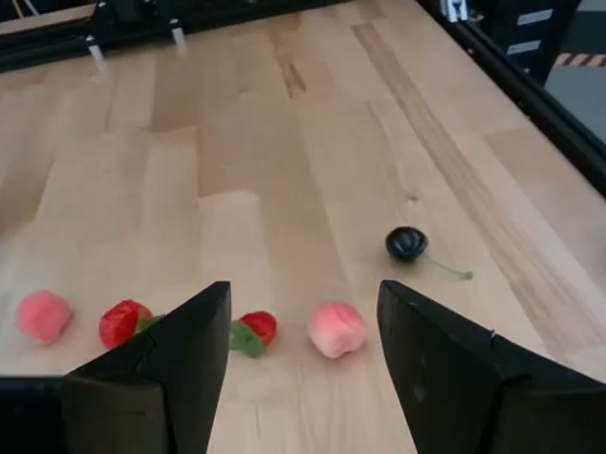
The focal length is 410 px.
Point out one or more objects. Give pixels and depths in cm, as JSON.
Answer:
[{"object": "pink fruit", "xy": [338, 329], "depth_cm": 21.6}]

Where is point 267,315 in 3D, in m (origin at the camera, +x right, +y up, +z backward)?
(-0.021, -0.052, -0.237)

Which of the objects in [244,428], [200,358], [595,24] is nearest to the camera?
[200,358]

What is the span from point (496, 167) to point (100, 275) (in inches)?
12.07

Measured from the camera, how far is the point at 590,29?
2059mm

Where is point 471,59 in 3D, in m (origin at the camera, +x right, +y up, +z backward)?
(0.168, 0.168, -0.424)

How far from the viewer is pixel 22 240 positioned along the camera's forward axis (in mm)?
311

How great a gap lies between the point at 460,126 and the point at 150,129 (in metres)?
0.285

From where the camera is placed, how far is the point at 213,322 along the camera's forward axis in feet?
0.270

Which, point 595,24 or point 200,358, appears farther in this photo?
point 595,24

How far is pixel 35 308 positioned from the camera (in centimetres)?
23.9

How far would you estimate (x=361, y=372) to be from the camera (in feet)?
0.741

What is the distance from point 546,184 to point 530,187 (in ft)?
0.035

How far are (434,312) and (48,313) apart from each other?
0.804ft

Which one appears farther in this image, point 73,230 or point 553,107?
point 553,107

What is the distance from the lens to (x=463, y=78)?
40.3 cm

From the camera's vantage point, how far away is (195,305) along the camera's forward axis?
3.43 inches

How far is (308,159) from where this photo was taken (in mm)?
345
